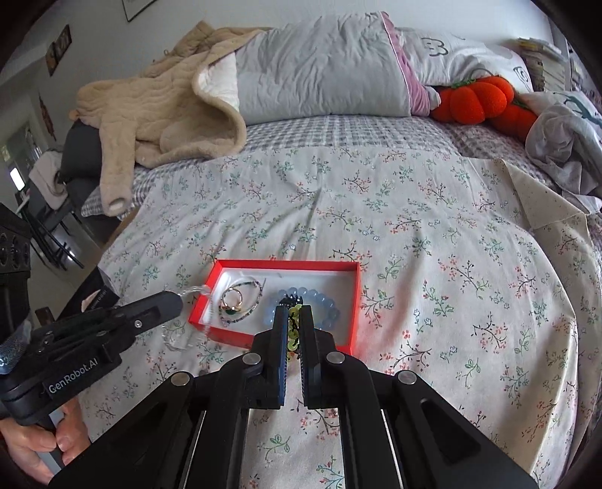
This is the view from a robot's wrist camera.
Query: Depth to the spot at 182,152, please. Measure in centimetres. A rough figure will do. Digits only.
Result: 64
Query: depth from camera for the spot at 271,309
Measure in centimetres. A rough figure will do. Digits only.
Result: 24
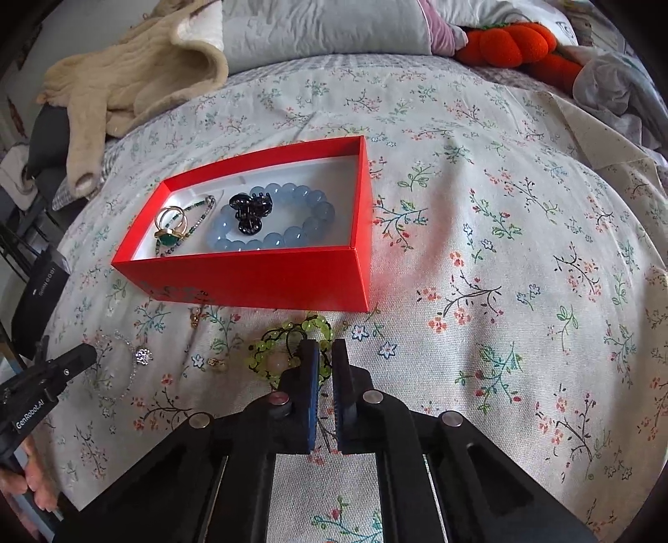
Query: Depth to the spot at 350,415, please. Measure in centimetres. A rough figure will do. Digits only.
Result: 7
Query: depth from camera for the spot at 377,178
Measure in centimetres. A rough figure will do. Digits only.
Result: 20
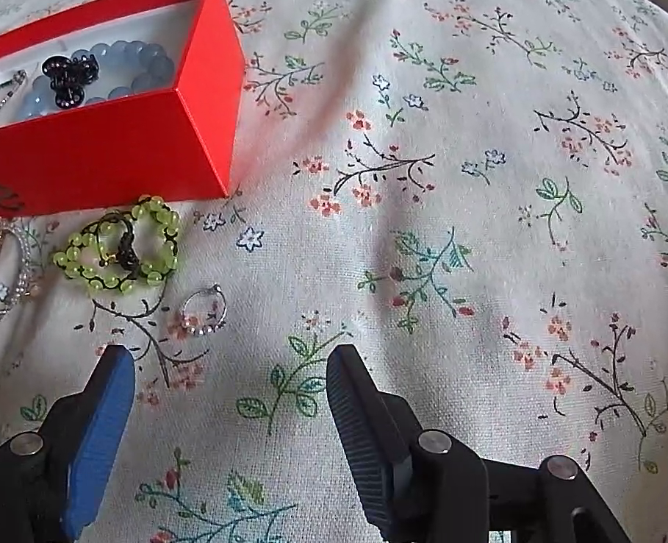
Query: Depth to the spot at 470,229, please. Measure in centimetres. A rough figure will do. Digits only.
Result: 17
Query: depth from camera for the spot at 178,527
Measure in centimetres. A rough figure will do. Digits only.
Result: 11
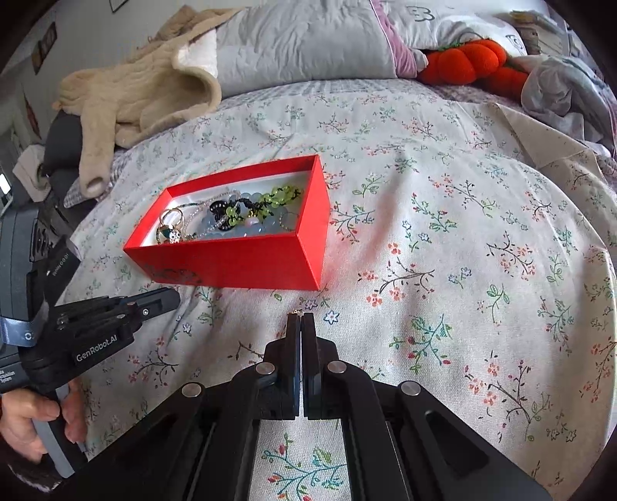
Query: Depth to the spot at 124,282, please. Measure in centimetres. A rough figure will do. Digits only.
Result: 23
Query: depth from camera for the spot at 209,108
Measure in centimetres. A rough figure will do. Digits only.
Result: 46
